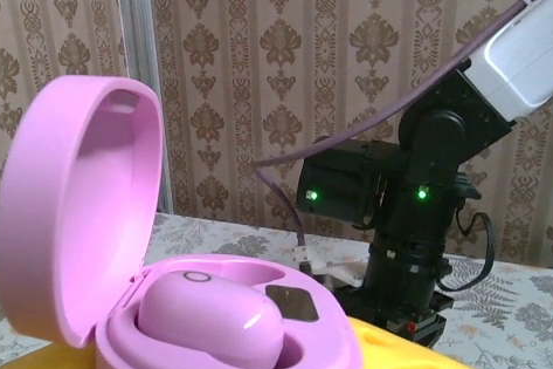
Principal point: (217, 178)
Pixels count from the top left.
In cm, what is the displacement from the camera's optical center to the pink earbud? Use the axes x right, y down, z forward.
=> (-0.2, 1.8, 6.1)
